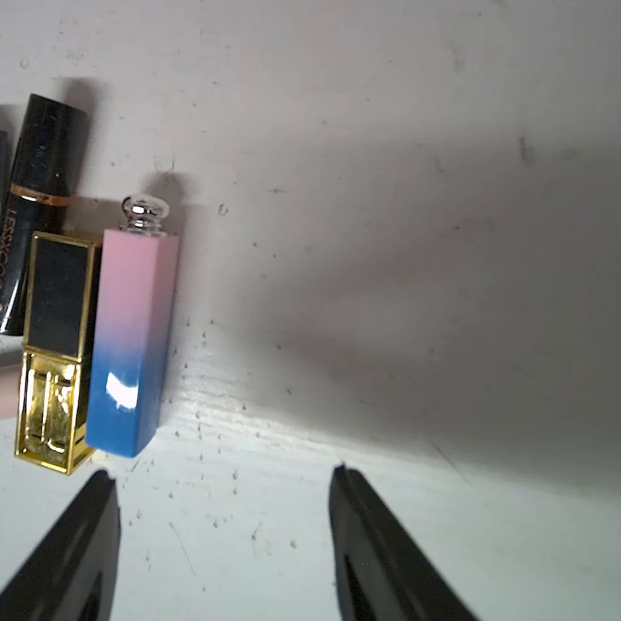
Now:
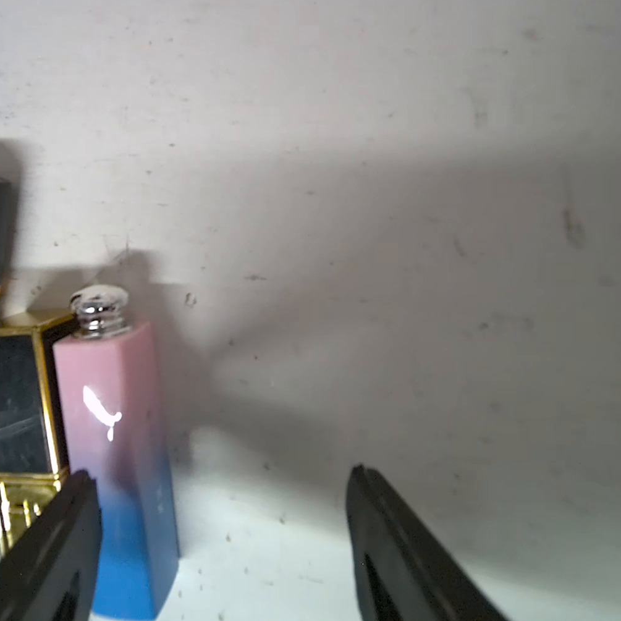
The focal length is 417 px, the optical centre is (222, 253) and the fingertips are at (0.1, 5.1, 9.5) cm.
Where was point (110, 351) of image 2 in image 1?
[150, 245]
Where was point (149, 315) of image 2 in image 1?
[187, 222]
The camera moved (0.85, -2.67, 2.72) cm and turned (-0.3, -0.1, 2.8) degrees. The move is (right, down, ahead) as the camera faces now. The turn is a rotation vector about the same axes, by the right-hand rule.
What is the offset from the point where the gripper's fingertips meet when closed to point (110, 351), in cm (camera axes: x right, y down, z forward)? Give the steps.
In image 1: (150, 245)
Lens distortion: small
Corrected for the turn = (150, 245) rotated by (0.3, 0.1, -2.8) degrees = (150, 246)
Parallax in y = 246 - 351 = -105 px
Pixels from centre = 246 - 253 = -7 px
Depth = (focal length * move down - pixels from centre * move ahead) / parallax = (417 * (-2.67) - (-7) * 2.72) / (-105) = (-1113.39 - (-19.04)) / (-105) = -1094.35 / (-105) = 10.4 cm
Right of the camera = (x - centre x) * depth / focal length = (110 - 222) * 10.4 / 417 = -2.8 cm
Down from the camera = (y - centre y) * depth / focal length = (351 - 253) * 10.4 / 417 = 2.4 cm
Offset = (right, down, depth) - fingertips = (-2.8, 2.4, 10.4) - (0.1, 5.1, 9.5) = (-2.9, -2.7, 0.9) cm
Between the fingers? no
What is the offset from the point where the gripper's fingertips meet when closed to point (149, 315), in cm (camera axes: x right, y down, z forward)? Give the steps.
In image 1: (187, 222)
Lens distortion: small
Corrected for the turn = (187, 222) rotated by (0.3, 0.1, -2.8) degrees = (186, 222)
Parallax in y = 222 - 315 = -93 px
Pixels from centre = 222 - 253 = -31 px
Depth = (focal length * move down - pixels from centre * move ahead) / parallax = (417 * (-2.67) - (-31) * 2.72) / (-93) = (-1113.39 - (-84.32)) / (-93) = -1029.07 / (-93) = 11.1 cm
Right of the camera ~ -1.9 cm
Down from the camera ~ 1.5 cm
Offset = (right, down, depth) - fingertips = (-1.9, 1.5, 11.1) - (0.1, 5.1, 9.5) = (-2.0, -3.6, 1.6) cm
Between the fingers? no
